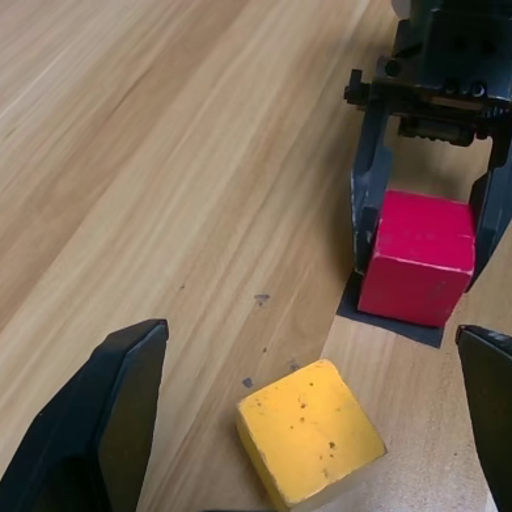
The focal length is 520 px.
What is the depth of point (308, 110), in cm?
31.7
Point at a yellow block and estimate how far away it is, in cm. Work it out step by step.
Pixel: (309, 432)
Opposite edges: (276, 381), (333, 482)
Apparent size = sqrt((333 - 276)^2 + (482 - 381)^2) = 116 px
Actual size: about 3.9 cm
Depth = focal length * actual size / apparent size = 520 * 3.9 / 116 = 17.5 cm
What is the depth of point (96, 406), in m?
0.086
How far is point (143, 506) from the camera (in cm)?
19.8
